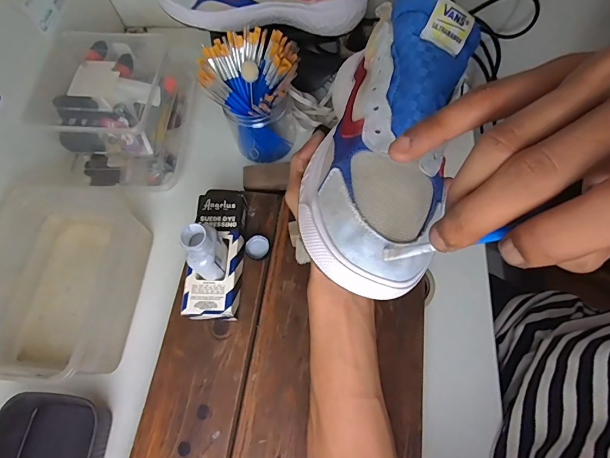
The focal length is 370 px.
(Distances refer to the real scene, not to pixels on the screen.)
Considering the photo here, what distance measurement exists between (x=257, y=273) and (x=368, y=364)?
0.188 m

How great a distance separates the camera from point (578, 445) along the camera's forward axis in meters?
0.293

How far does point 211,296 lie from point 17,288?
253 millimetres

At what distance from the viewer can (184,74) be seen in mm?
568

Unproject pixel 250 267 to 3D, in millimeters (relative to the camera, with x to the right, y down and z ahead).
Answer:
(-64, 46, 437)

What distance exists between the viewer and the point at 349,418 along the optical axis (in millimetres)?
281

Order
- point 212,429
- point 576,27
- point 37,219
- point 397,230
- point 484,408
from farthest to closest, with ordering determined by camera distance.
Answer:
point 576,27 > point 37,219 > point 484,408 > point 212,429 > point 397,230

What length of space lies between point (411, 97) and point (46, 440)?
1.762 ft

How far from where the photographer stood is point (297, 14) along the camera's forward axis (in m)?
0.516

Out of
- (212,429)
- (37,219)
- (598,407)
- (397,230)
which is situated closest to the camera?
(397,230)

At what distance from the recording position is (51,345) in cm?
46.1

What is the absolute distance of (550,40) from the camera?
746mm

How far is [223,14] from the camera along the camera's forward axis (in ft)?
1.711

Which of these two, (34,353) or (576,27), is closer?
(34,353)

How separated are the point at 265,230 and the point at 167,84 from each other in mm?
294

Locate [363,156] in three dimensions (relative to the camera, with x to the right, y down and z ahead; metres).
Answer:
(0.038, -0.047, 0.242)

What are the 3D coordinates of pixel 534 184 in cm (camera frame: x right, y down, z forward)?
(8.1, -1.6, 13.1)

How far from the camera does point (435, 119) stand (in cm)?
16.3

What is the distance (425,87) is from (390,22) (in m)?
0.061

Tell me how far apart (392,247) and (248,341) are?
9.99 inches

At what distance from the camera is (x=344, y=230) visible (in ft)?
0.723

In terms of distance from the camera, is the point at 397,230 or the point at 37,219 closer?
the point at 397,230

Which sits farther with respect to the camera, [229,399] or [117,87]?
[117,87]
